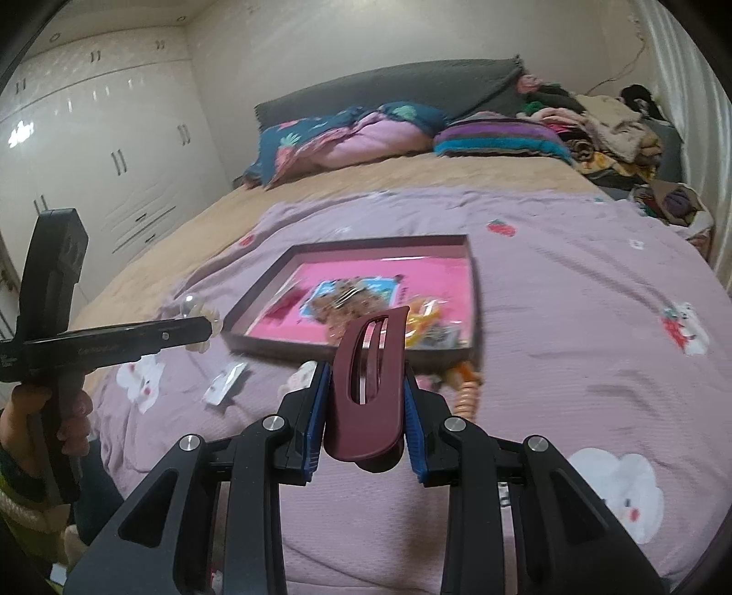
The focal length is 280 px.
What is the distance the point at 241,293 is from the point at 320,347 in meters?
0.258

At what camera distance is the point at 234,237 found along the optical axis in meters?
0.777

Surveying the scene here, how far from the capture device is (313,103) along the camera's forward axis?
1.814m

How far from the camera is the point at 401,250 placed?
0.437 metres

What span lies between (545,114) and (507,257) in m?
1.444

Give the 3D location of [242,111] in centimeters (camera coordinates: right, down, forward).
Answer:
(-117.3, -182.9, 207.5)

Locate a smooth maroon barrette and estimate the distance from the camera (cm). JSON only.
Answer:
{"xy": [371, 385], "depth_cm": 10.3}

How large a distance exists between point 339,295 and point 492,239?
27.6 centimetres

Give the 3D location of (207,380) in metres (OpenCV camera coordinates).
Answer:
(-0.201, 0.102, 0.311)

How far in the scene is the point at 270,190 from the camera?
4.317 feet

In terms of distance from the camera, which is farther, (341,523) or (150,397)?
(150,397)

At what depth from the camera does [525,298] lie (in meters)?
0.301

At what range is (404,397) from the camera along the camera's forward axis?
96 millimetres

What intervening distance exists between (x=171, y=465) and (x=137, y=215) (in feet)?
8.362

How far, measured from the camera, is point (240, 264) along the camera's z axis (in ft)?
1.729

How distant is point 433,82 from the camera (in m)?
1.510

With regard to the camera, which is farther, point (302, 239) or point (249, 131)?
point (249, 131)

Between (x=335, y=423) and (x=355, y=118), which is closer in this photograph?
(x=335, y=423)
